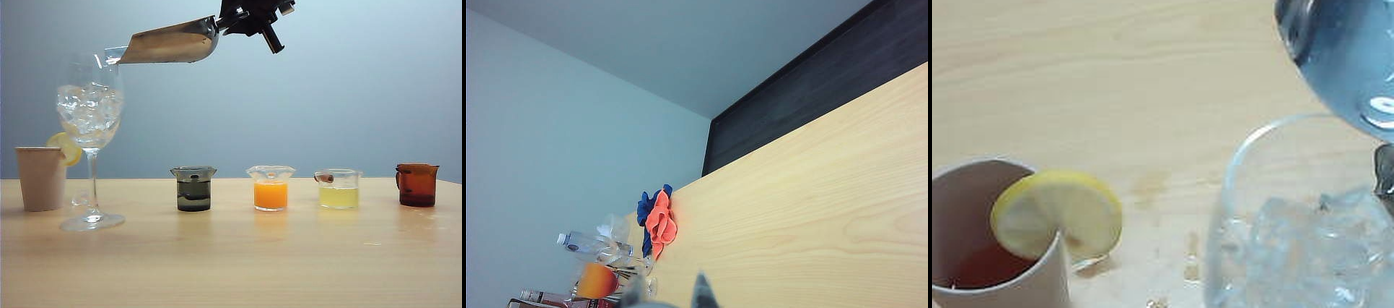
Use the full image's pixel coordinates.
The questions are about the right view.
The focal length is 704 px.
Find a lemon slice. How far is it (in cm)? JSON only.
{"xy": [1061, 217], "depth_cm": 32.6}
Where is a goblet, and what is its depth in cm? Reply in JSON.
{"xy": [1316, 275], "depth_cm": 23.2}
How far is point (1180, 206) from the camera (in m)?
0.45
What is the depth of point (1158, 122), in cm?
49.7
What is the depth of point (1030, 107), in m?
0.50
